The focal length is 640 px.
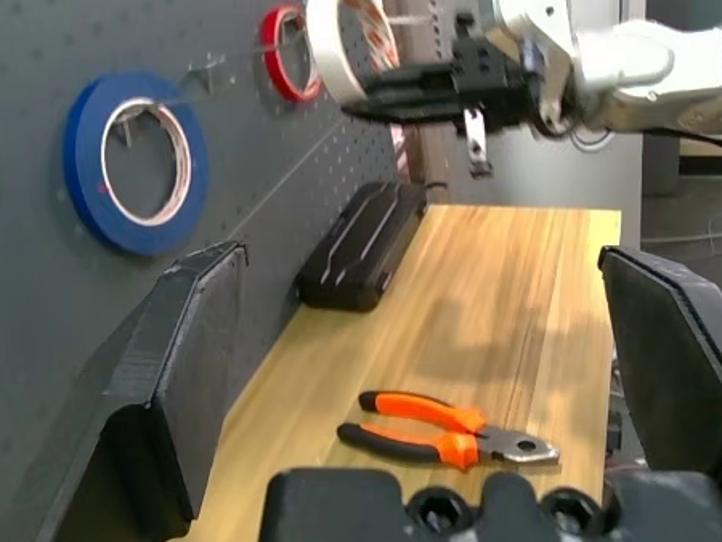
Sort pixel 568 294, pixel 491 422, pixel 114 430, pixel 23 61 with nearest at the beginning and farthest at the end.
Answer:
pixel 114 430, pixel 23 61, pixel 491 422, pixel 568 294

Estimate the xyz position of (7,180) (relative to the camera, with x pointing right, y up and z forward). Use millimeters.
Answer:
(-185, 48, 331)

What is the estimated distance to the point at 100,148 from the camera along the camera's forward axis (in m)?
0.37

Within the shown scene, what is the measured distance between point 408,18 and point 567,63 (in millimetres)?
661

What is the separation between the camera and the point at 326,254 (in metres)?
0.64

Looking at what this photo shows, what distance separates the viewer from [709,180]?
1789 mm

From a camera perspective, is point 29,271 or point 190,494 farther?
point 29,271

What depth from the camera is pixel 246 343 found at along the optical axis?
53.9cm

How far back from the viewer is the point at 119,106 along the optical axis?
384 mm

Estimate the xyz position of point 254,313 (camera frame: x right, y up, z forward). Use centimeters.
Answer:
(-9.2, -3.6, 55.1)

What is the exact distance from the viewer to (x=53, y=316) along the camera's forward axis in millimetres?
365

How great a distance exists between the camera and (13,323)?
342 mm

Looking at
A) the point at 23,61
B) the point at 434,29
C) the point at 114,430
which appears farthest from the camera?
the point at 434,29

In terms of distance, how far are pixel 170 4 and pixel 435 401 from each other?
340 millimetres

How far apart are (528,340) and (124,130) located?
34.8 centimetres

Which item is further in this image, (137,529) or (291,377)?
(291,377)

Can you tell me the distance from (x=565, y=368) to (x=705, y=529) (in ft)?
1.49

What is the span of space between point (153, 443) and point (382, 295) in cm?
52.2

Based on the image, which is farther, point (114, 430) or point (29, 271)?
point (29, 271)

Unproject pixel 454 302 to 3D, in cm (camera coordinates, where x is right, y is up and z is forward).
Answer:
(8.7, -2.8, 58.7)

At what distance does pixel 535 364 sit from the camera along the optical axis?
0.50 metres

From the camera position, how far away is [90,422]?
7.8 cm

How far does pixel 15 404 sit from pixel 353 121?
0.48 meters
